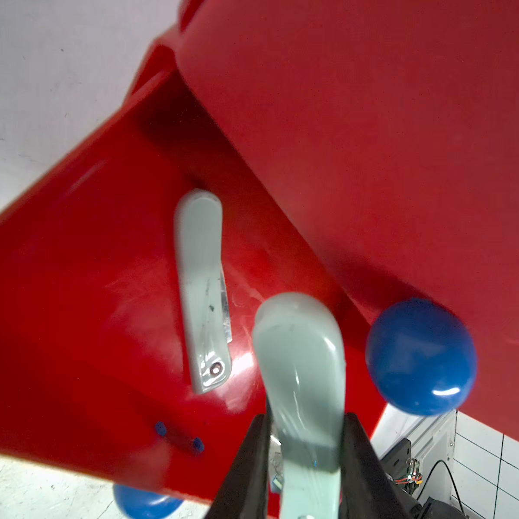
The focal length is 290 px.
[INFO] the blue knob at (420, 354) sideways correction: 3 cm right
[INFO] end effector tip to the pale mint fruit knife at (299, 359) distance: 3 cm
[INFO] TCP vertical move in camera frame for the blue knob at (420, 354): up
